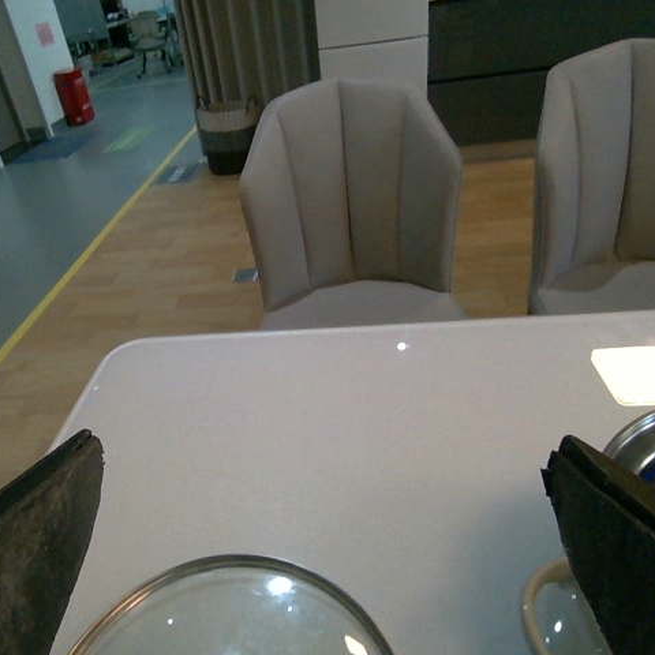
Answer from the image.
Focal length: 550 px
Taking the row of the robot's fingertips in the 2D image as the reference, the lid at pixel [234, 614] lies below it.
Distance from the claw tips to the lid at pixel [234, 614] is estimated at 13 in.
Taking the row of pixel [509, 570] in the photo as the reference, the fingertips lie above it.
